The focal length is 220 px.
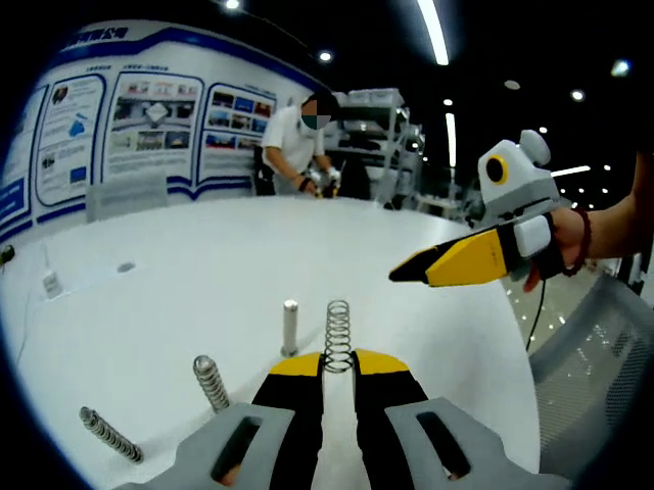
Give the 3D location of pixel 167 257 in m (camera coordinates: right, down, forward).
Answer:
(-0.311, 0.014, 0.324)

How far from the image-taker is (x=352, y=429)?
11.9cm

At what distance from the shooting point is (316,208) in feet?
3.336

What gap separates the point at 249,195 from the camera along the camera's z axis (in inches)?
97.83

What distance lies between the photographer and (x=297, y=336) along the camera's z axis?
0.215 m

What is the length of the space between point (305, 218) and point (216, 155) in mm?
1821

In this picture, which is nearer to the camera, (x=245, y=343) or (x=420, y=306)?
(x=245, y=343)

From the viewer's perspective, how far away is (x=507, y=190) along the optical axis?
0.139 metres

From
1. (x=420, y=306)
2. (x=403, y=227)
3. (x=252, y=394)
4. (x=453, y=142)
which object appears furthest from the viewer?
(x=453, y=142)

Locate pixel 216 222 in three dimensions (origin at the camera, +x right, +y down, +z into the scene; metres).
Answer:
(-0.354, -0.087, 0.595)

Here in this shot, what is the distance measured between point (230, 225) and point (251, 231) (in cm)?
9.0

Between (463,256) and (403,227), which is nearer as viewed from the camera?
(463,256)

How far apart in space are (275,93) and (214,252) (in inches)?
107.82

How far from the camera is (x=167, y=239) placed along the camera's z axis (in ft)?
1.346

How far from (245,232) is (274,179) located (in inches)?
38.28

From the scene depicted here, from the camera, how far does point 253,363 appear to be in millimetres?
168

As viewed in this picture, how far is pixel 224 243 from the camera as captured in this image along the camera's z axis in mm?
438

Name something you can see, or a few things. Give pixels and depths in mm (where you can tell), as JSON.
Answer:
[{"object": "spring", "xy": [337, 331]}, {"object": "bare pin", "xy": [291, 327], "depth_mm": 174}]
